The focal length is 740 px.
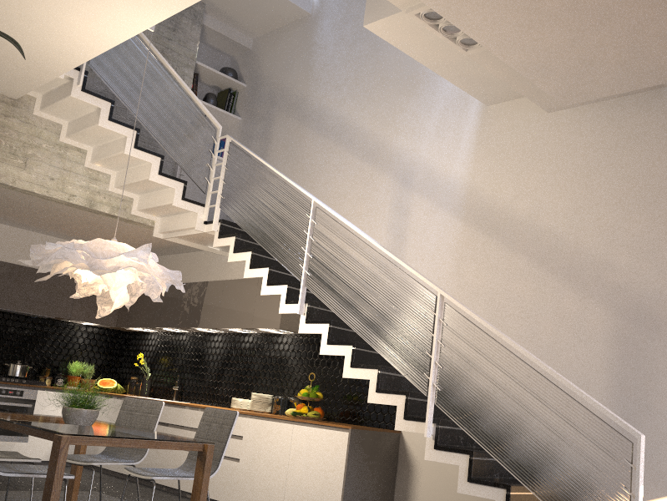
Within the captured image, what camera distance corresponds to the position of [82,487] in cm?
721

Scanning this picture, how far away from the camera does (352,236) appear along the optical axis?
589cm

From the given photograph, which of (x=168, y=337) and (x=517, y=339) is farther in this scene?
(x=168, y=337)

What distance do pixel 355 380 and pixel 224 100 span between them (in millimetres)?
4322

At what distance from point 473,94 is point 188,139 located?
9.56 ft

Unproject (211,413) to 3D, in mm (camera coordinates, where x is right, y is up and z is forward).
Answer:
(-889, -1193, 5425)

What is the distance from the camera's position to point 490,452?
4.52 meters

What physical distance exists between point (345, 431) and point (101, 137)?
3.76 m

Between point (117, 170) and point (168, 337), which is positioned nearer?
point (117, 170)

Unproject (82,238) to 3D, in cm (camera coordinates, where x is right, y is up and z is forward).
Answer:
(-312, 15, 938)

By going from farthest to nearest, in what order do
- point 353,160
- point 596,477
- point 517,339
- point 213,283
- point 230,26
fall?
point 230,26 > point 213,283 > point 353,160 > point 517,339 > point 596,477

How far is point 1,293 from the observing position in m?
8.68

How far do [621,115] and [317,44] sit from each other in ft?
13.2

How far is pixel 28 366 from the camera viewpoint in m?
8.76

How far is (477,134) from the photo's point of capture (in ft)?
21.1

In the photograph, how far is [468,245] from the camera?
623cm

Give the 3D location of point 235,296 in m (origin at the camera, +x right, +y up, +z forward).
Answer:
(-1.03, -0.49, 7.87)

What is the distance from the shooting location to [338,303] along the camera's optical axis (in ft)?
19.1

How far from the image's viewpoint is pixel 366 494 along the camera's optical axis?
19.5 ft

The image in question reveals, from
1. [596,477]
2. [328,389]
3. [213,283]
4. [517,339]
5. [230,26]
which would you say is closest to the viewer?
[596,477]

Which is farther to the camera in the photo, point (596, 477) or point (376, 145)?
point (376, 145)

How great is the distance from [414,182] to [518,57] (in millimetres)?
2146

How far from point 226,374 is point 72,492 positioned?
2.63 meters
